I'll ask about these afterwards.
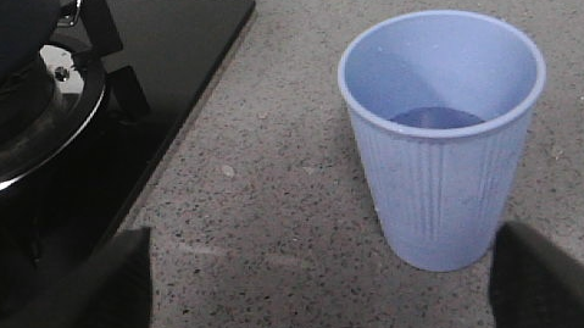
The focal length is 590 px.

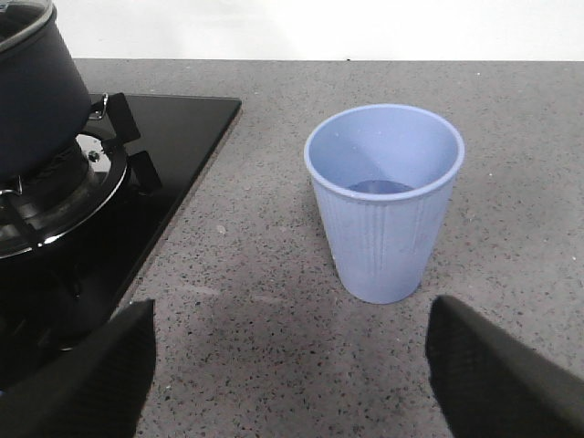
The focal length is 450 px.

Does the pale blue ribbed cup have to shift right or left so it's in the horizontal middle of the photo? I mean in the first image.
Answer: left
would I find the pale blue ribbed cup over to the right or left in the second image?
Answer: right
